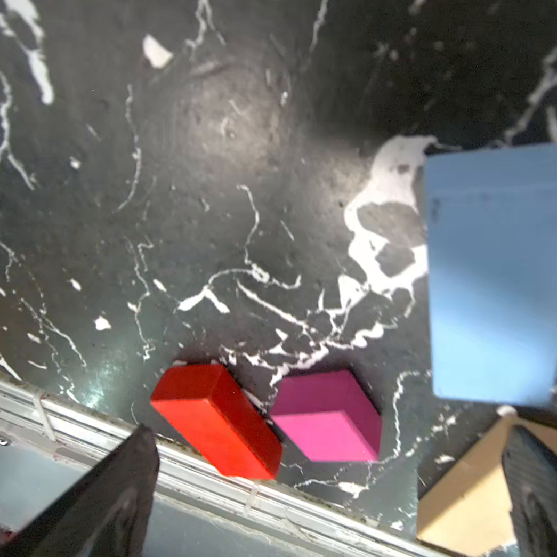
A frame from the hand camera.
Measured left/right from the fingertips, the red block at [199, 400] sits 49 millimeters left.
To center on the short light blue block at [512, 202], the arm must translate right.
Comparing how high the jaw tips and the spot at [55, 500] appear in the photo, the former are higher.
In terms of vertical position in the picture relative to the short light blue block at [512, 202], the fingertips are further down.
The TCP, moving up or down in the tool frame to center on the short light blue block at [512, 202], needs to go 66 millimeters up.
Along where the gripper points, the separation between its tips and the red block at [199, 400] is 30 millimeters.
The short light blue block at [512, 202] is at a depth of 62 millimeters.
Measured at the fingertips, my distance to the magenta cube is 22 millimeters.
